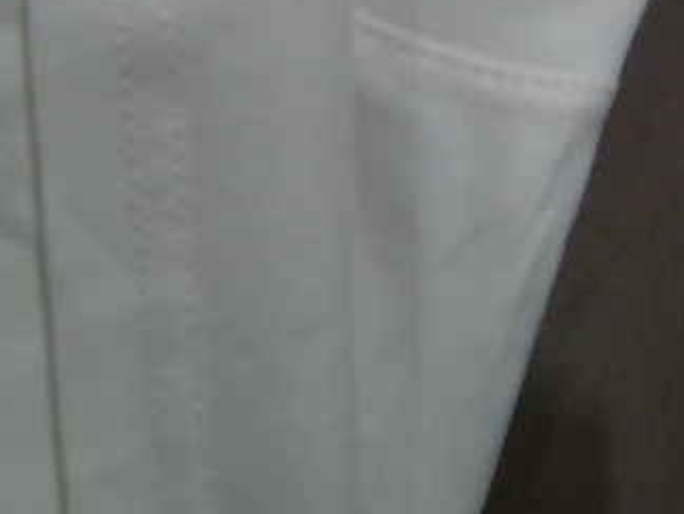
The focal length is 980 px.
Distance from the spot at pixel (521,11) to the spot at pixel (432,487) (cm)? Answer: approx. 7.3cm
Distance from the spot at pixel (117,185) to the spot at pixel (459,32) (cm)? Answer: approx. 5.6cm
Distance from the spot at pixel (260,275) to the spot at pixel (672,468) (cm)? Answer: approx. 7.6cm
What's the distance to the spot at pixel (521,11) from the camera position (cm)? Answer: approx. 14.8cm
Is the spot at pixel (459,32) less than 40cm out from the lens? Answer: yes
the spot at pixel (672,468) vs the spot at pixel (117,185), which is further away Answer: the spot at pixel (672,468)
